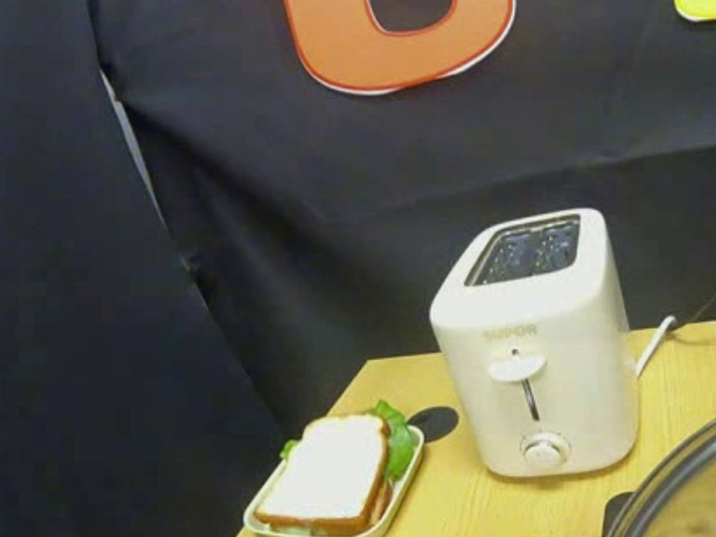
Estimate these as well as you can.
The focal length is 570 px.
please estimate depth for the white toaster near (537, 346)
Reply in plain English. Answer: Somewhere near 12.4 inches.
camera-to-spot at pixel (318, 322) minus camera-to-small tray near (372, 522)? Reply in plain English. Answer: The spot at pixel (318, 322) sits 15.4 inches further back.
What depth would a depth sensor at the camera report for the spot at pixel (449, 308)? Reply in plain English. Answer: That's 13.6 inches.
Estimate the distance between the camera and the spot at pixel (473, 143). Reply in plain English. Answer: That's 23.2 inches.
Need depth of the spot at pixel (261, 496) from the camera. Reply in plain English. Answer: It's 15.6 inches away.
